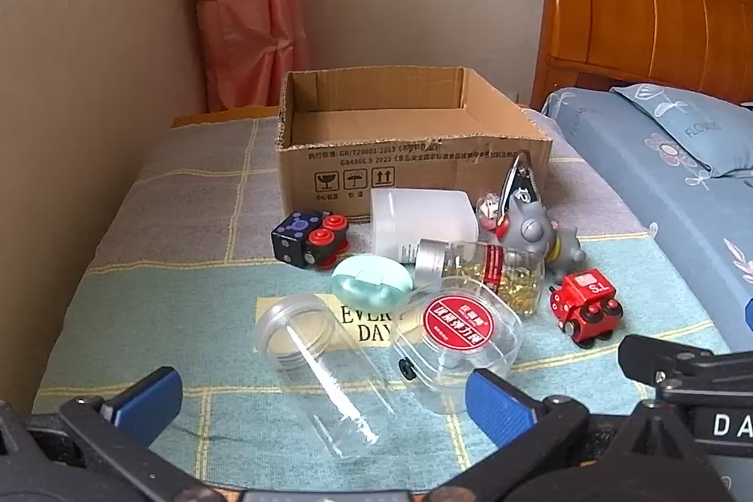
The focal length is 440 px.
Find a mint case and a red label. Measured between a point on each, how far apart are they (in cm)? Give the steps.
Mint case: pixel (370, 279), depth ≈ 30.6 cm
Red label: pixel (458, 337), depth ≈ 24.3 cm
Difference across the image ≈ 5.5 cm
Depth difference = 30.6 - 24.3 = 6.3 cm
Distance = √(difference across the image² + depth difference²) = √(5.5² + 6.3²) = 8.4 cm
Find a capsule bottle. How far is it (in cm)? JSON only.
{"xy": [488, 267], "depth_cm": 28.2}
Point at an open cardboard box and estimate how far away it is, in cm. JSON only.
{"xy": [411, 151], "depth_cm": 34.8}
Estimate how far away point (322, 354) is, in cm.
26.3
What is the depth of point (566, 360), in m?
0.267
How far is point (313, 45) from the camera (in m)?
1.135
